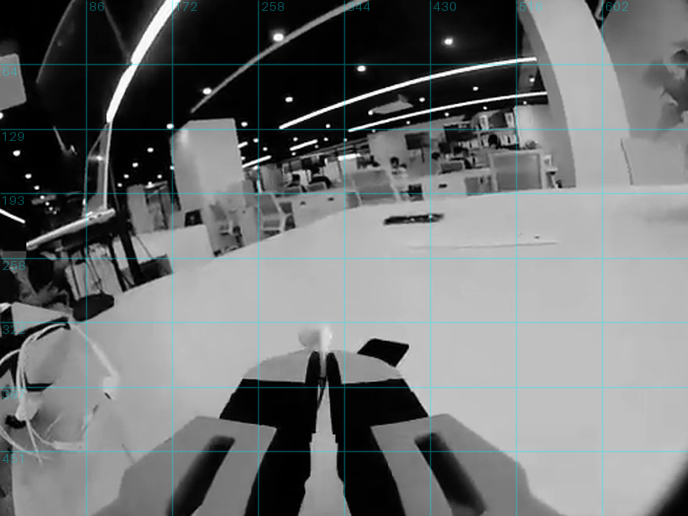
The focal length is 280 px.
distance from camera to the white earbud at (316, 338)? 0.13 m
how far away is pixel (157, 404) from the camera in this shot 0.16 m
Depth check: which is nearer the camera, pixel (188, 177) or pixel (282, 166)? pixel (188, 177)
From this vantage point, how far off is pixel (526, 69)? 3.31 m
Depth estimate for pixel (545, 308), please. 0.20 m
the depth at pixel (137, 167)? 4.25 m
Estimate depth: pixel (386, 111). 4.72 m
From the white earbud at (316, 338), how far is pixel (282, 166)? 5.33 m
